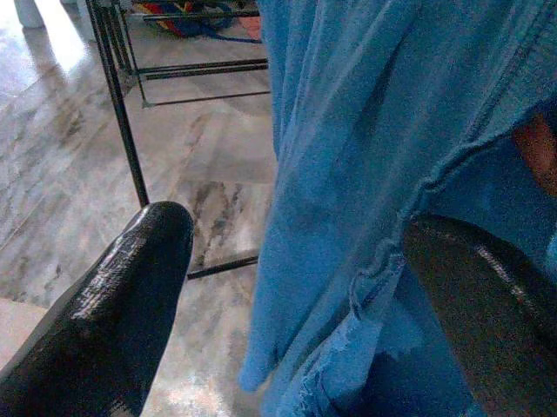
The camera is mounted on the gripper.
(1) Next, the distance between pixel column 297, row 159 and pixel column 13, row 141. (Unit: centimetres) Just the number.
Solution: 109.9
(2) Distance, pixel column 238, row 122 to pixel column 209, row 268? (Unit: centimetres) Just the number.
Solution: 48.4
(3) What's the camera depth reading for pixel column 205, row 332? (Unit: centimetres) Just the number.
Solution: 72.0
